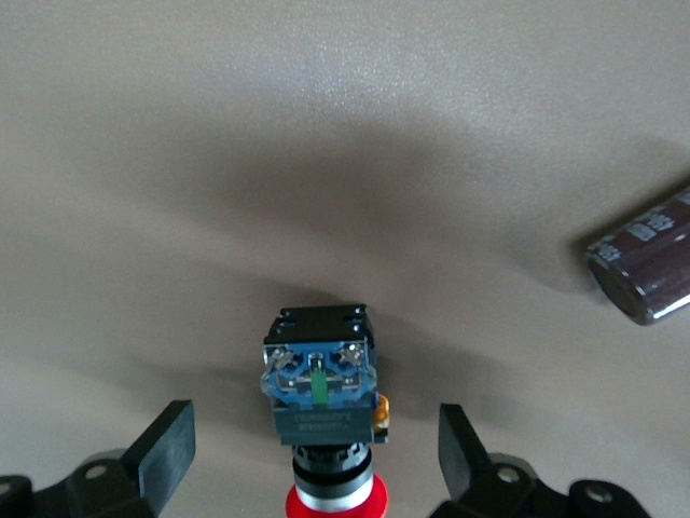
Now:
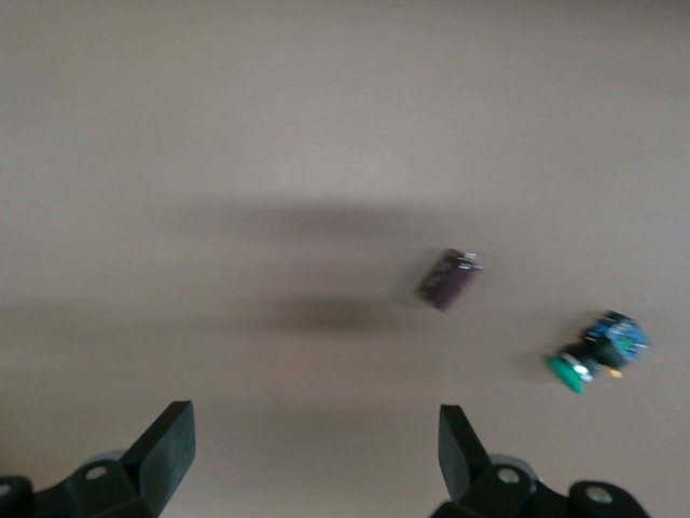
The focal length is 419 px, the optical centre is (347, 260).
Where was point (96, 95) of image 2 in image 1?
out of view
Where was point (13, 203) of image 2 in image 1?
out of view
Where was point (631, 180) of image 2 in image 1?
out of view
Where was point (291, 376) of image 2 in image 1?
[181, 342]
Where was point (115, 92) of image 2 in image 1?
out of view
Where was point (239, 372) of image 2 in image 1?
[55, 295]
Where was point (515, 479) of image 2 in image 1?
on the gripper
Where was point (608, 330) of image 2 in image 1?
out of view
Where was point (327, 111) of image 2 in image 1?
out of view
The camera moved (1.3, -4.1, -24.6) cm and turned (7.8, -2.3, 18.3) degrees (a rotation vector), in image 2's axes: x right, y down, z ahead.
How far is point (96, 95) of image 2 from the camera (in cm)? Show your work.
Same point in image 1: out of view, so can't triangulate
Depth by eye ≈ 36.0 cm
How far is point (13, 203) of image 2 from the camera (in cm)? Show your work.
Same point in image 1: out of view, so can't triangulate
Depth by eye ≈ 37.7 cm
